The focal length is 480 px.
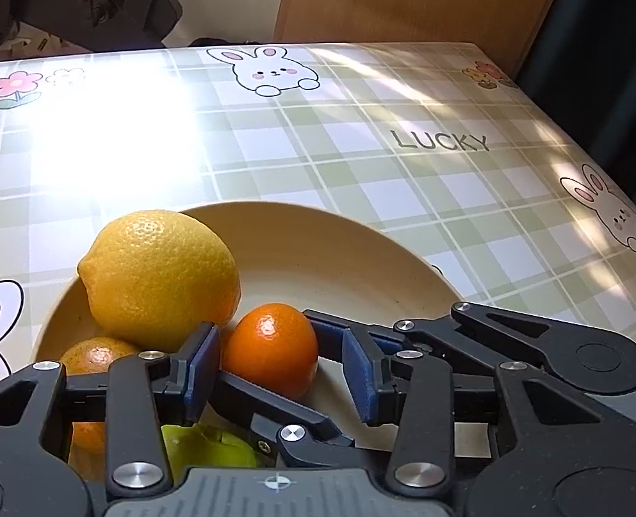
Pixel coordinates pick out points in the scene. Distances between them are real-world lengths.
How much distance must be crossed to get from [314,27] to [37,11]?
0.723 m

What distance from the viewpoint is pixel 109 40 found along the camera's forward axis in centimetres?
86.4

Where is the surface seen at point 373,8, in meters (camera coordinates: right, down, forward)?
(0.071, -0.294, 0.511)

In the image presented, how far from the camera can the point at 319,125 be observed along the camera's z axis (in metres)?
0.328

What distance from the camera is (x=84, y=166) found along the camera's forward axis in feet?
0.827

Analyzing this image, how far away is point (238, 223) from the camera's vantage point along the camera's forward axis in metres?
0.226

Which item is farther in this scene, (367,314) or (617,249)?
(617,249)

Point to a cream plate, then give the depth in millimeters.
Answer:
(353, 250), 237 millimeters

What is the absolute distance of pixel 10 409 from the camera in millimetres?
75

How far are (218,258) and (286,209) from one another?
2.51 inches

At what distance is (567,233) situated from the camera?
0.324m

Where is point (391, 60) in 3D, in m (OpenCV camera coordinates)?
(0.073, -0.188, 0.430)

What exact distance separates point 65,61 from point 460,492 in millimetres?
385

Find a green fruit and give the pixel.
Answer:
(205,448)

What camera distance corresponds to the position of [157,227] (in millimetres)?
167

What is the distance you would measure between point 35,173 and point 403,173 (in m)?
0.234

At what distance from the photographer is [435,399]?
0.086 m

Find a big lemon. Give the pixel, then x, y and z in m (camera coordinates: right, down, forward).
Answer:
(161, 279), at (-0.054, 0.008, 0.161)

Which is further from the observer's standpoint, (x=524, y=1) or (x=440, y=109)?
(x=524, y=1)

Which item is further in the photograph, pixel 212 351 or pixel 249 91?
pixel 249 91

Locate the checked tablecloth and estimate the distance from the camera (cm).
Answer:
(353, 147), 32.2 cm
